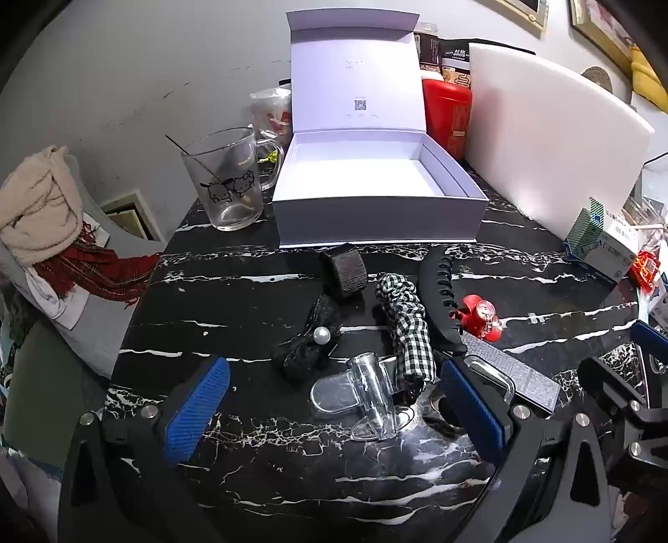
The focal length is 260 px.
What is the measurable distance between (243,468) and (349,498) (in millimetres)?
74

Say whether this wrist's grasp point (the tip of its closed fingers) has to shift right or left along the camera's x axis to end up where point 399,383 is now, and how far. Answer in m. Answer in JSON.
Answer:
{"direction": "right", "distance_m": 0.042}

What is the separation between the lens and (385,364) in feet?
0.513

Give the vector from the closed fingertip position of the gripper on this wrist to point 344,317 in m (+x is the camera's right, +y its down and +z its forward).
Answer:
(0.010, -0.006, 0.082)

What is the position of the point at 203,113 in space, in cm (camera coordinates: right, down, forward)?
(-34.2, -44.8, 50.6)

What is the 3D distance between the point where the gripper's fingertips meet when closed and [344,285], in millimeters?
75

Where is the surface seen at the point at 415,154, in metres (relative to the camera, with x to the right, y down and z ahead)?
(0.145, -0.226, 0.395)

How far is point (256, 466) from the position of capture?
13.5 cm

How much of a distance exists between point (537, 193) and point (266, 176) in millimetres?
431

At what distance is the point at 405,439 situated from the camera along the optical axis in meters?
0.145

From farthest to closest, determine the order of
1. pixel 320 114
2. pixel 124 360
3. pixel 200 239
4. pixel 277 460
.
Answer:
1. pixel 320 114
2. pixel 200 239
3. pixel 124 360
4. pixel 277 460

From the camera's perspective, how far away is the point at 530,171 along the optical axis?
0.883 ft

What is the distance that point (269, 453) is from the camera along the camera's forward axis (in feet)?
0.466

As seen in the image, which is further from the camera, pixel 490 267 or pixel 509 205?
pixel 509 205

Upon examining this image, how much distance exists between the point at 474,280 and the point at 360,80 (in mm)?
363

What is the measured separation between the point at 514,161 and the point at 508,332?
27.7 centimetres

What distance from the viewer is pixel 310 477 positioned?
13.1cm

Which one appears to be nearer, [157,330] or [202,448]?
[202,448]

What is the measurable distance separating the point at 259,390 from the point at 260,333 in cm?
5.0

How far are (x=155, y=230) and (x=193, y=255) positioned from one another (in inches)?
29.12

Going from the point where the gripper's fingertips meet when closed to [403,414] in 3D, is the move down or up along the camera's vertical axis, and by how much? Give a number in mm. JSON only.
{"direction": "down", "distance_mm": 56}

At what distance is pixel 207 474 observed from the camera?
0.127 meters

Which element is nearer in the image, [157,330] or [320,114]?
[157,330]

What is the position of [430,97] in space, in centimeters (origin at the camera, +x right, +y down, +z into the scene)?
(16.7, -31.7, 33.0)

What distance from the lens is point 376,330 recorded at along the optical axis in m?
0.203

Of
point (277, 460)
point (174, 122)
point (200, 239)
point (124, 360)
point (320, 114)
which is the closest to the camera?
point (277, 460)

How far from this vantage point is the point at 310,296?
0.747 feet
